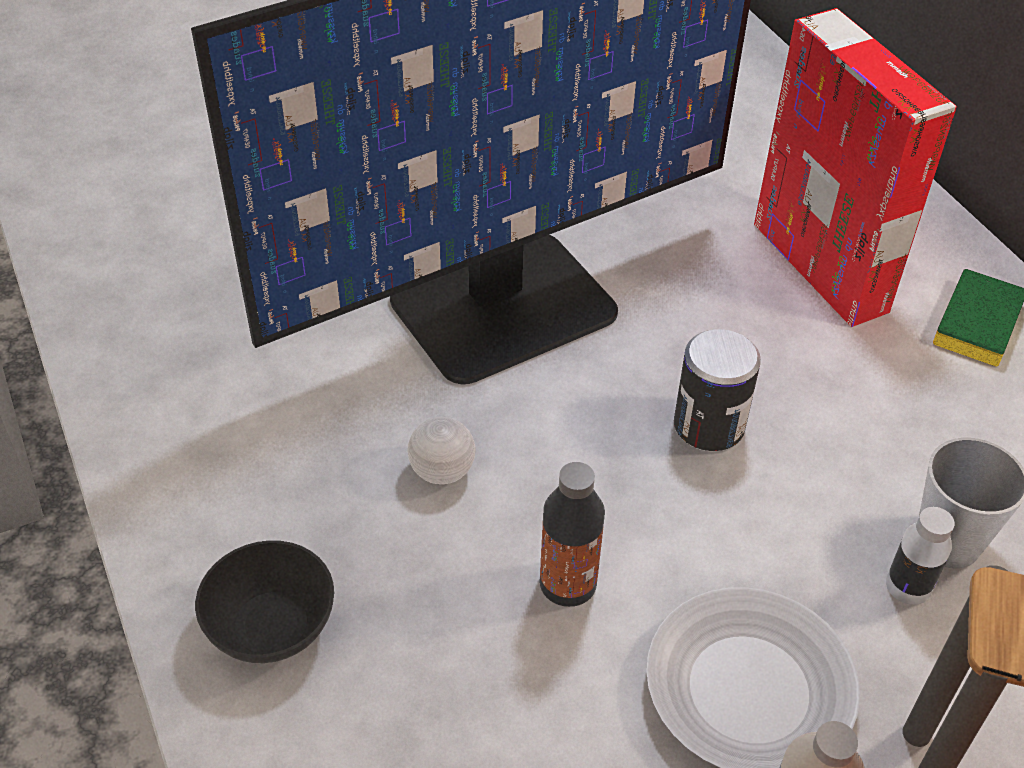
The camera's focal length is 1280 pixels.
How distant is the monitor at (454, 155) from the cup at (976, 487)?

approx. 1.9 ft

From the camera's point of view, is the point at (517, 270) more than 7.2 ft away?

nope

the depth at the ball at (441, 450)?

approx. 4.0 ft

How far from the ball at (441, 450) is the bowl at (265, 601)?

approx. 0.7 ft

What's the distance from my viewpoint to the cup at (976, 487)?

approx. 4.0 ft

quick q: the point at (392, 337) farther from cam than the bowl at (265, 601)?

yep

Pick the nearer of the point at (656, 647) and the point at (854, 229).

the point at (656, 647)

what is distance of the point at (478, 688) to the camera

approx. 3.7 ft

